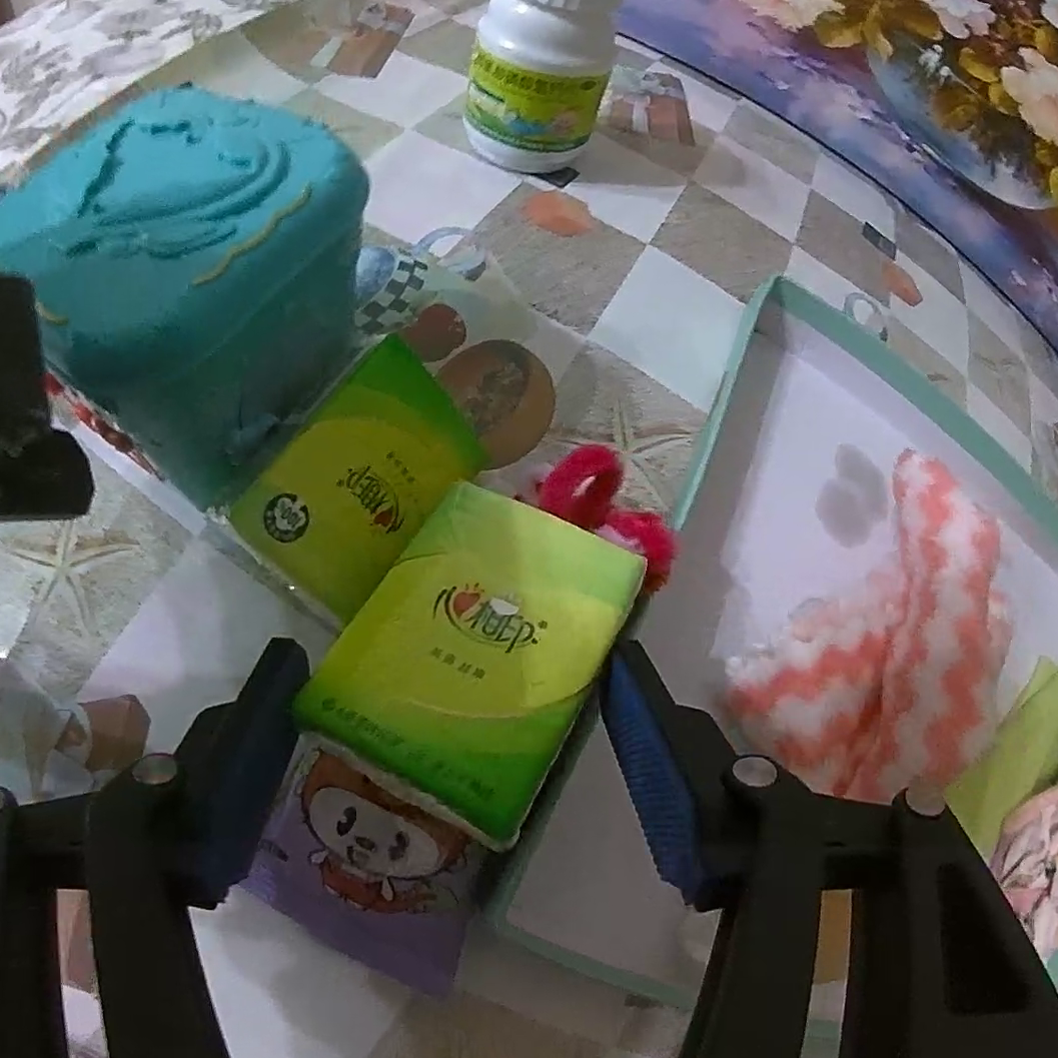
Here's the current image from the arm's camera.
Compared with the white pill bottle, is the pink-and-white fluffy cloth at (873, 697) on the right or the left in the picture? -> right
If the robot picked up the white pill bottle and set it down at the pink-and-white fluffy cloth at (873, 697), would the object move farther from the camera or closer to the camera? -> closer
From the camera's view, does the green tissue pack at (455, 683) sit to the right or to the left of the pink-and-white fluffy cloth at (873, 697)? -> left
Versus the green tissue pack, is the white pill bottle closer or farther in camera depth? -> farther
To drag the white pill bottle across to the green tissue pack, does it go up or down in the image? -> down
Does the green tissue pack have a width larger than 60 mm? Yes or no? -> no
